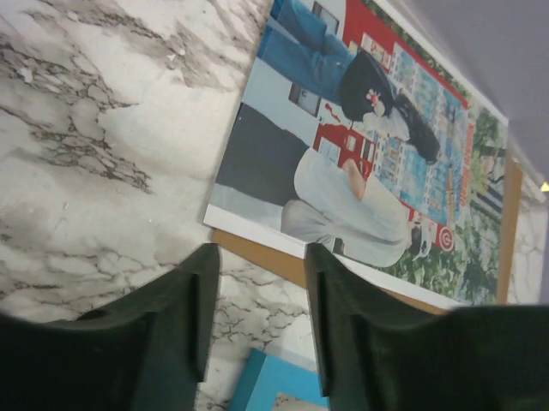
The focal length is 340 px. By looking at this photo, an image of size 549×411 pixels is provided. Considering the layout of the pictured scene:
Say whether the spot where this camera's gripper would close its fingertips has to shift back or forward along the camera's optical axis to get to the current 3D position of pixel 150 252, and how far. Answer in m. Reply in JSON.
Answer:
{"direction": "forward", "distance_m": 0.062}

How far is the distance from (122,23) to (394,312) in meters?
0.238

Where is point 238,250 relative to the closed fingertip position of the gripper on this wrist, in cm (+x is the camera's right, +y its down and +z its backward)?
(-2.1, 1.1, -9.1)

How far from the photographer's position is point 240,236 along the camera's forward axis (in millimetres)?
239

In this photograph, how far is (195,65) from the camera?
9.46 inches

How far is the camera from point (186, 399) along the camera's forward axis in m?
0.095

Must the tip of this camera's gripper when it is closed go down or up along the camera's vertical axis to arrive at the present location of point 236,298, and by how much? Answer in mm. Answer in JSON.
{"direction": "down", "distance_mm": 45}

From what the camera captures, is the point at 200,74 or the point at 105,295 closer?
the point at 105,295

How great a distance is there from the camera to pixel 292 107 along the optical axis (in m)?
0.280

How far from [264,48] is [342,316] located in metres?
0.249

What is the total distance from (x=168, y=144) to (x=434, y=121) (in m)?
0.308

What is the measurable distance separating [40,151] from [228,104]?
4.93 inches

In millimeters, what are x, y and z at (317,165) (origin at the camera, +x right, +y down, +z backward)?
(35, -36, -287)

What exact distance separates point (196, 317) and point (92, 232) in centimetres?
12.2

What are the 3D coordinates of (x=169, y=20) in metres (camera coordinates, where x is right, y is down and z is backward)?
(-0.075, -0.131, -0.233)

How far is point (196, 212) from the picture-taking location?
0.755 feet

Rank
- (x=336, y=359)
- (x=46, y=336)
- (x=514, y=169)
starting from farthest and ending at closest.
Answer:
(x=514, y=169) → (x=336, y=359) → (x=46, y=336)

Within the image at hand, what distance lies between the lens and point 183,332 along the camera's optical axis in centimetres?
9.2

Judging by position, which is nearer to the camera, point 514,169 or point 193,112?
point 193,112

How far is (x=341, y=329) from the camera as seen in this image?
0.258 feet

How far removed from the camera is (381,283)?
31.3 centimetres

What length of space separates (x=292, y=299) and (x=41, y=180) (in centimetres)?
18.5

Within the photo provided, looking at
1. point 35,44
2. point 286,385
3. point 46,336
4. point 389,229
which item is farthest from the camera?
point 389,229

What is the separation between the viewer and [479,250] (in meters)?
0.411

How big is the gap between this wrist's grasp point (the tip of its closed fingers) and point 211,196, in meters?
0.097

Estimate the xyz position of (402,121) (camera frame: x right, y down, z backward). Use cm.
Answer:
(13.3, -9.2, -35.6)

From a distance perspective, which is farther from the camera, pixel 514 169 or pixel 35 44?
pixel 514 169
